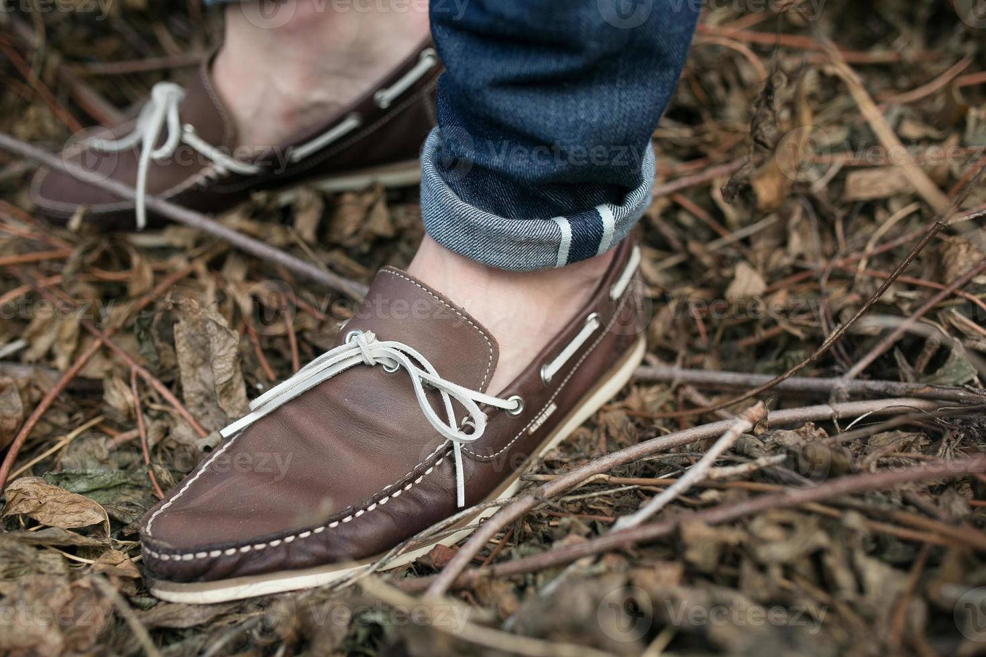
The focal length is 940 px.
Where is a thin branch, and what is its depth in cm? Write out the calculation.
Location: (641, 453)
Opposite edges: (428, 591), (933, 402)
Apparent size = sqrt((933 - 428)**2 + (591 - 402)**2) = 539 px
Actual size ~ 25.1 cm
Distance from the camera = focal length * actual size / apparent size = 940 * 25.1 / 539 = 43.8 cm
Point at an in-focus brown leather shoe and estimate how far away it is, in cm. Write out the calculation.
Location: (381, 441)
Opposite edges: (149, 571), (638, 304)
Apparent size = sqrt((638 - 149)**2 + (571 - 304)**2) = 557 px
Actual size ~ 27.3 cm
Distance from the camera = focal length * actual size / apparent size = 940 * 27.3 / 557 = 46.1 cm
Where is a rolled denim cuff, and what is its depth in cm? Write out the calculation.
Location: (522, 232)
Opposite edges: (421, 213), (628, 230)
Apparent size = sqrt((628 - 421)**2 + (230 - 213)**2) = 208 px
Actual size ~ 10.2 cm
Distance from the camera = focal length * actual size / apparent size = 940 * 10.2 / 208 = 46.1 cm
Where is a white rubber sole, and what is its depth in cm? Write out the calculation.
Location: (346, 569)
Opposite edges: (169, 601), (642, 356)
Apparent size = sqrt((642 - 169)**2 + (601 - 356)**2) = 533 px
Actual size ~ 24.8 cm
Distance from the camera = focal length * actual size / apparent size = 940 * 24.8 / 533 = 43.7 cm
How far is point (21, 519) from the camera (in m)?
0.459
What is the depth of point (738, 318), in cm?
58.4
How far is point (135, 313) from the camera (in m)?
0.586
